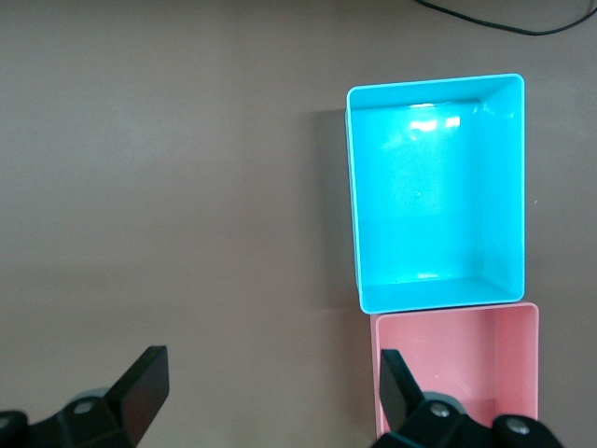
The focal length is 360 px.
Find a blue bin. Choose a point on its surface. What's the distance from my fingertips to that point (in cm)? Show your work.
Where the fingertips would meet: at (277, 356), depth ≈ 16.4 cm
Blue bin: at (436, 147), depth ≈ 59.1 cm
Ahead = object depth - fingertip depth = 59.1 - 16.4 = 42.7 cm
Right of the fingertips ≈ 23.3 cm
Down from the fingertips ≈ -18.9 cm
Total distance = √(ahead² + right² + down²) = √(42.7² + 23.3² + (-18.9)²) = 52.2 cm
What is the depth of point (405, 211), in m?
0.604
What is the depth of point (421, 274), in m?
0.617
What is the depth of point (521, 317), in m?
0.558
